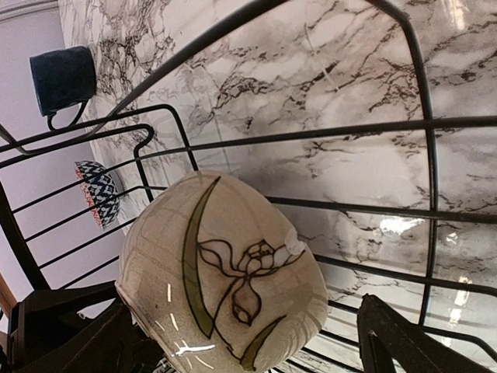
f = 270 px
If the dark blue mug gets towed away from the middle of the image, which side goes first, left or right?
left

Assuming x increases rightward, does the dark blue mug have a larger x-coordinate than the image's centre pixel?
no

